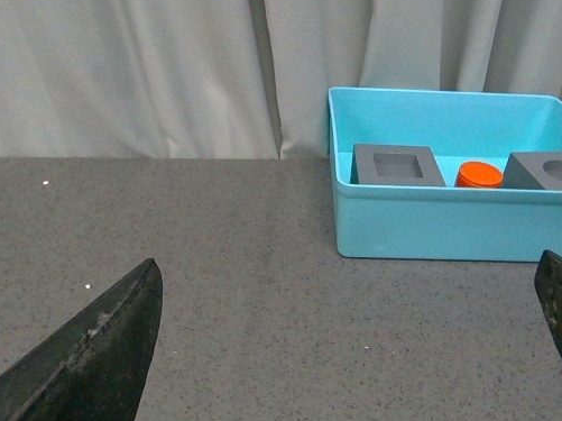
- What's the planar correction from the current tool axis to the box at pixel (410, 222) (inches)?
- You'd move 3.9 inches right and 7.3 inches down.
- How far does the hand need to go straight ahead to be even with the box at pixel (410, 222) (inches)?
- About 11.4 inches, forward only.
